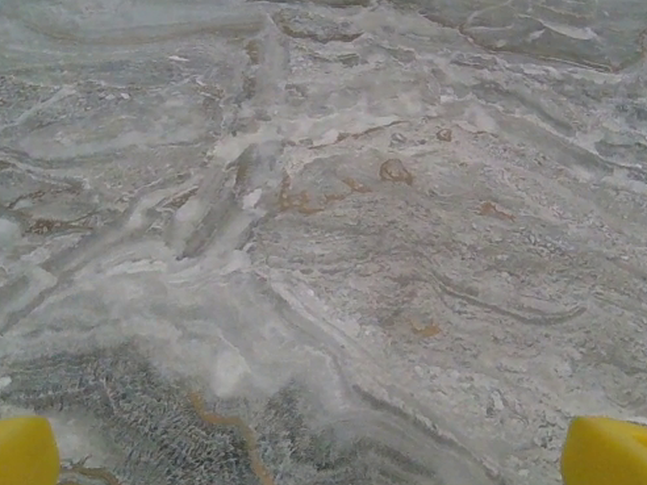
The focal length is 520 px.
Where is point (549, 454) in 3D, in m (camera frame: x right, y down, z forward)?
(0.064, 0.061, 0.148)

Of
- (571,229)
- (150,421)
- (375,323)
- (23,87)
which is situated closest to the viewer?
(150,421)

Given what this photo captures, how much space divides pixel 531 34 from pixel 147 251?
238 mm

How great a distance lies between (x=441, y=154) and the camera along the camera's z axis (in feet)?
0.75

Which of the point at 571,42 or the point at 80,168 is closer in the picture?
the point at 80,168

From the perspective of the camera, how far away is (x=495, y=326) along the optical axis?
17.5cm

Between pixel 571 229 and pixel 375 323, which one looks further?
pixel 571 229

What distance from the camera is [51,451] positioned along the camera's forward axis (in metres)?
0.09

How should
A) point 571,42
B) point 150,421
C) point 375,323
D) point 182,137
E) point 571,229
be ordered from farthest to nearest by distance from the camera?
point 571,42 > point 182,137 > point 571,229 > point 375,323 > point 150,421

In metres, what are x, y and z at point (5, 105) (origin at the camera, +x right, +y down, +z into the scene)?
(-0.158, -0.068, 0.249)

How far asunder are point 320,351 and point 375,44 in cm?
18.7

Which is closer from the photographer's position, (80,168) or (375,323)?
(375,323)

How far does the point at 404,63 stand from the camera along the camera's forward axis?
27.2cm

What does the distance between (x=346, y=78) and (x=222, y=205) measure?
0.337ft

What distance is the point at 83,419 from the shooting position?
15.2cm

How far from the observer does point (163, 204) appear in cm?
20.8

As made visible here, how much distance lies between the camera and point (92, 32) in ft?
0.96

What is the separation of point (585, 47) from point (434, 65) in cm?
8.5

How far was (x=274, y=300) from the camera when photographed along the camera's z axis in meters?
0.18

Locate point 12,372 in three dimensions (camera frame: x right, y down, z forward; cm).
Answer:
(-10.1, 4.2, 16.0)

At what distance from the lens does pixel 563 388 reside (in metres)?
0.16

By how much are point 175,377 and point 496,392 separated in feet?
0.33

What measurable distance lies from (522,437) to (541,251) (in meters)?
0.07
